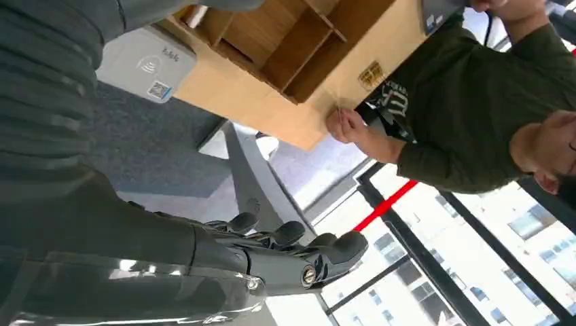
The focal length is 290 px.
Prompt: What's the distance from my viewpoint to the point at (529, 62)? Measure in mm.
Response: 759 mm

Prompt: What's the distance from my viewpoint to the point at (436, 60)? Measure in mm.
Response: 848 mm

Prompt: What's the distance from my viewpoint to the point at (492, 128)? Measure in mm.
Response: 761 mm

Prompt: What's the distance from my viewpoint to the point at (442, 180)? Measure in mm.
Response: 849 mm

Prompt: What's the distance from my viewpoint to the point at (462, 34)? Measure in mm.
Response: 865 mm

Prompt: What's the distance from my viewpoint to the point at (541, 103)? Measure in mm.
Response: 718 mm

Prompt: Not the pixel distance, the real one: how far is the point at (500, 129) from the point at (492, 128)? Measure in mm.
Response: 19 mm

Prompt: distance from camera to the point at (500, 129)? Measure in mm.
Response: 745 mm

